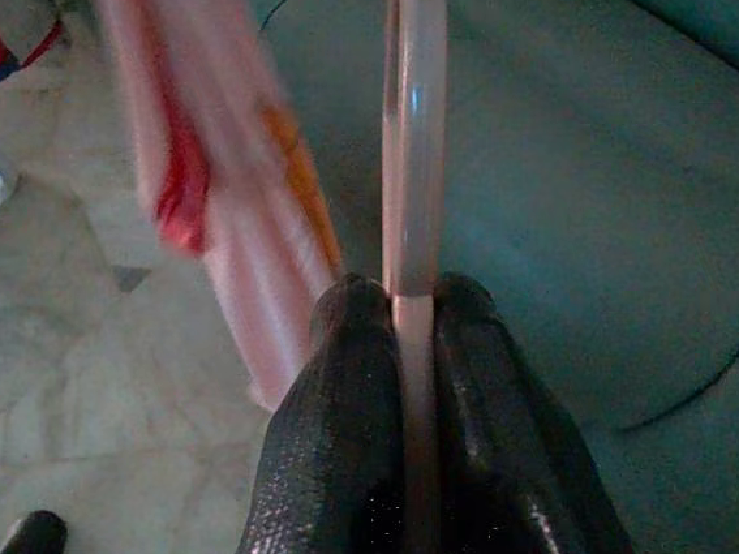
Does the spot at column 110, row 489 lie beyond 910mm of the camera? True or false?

false

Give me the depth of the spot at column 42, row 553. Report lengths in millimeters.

about 584mm

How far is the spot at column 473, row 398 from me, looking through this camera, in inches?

about 2.5in

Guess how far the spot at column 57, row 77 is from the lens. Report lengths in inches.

about 36.7in

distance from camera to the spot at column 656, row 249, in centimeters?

about 40.1cm

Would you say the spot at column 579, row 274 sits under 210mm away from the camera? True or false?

false

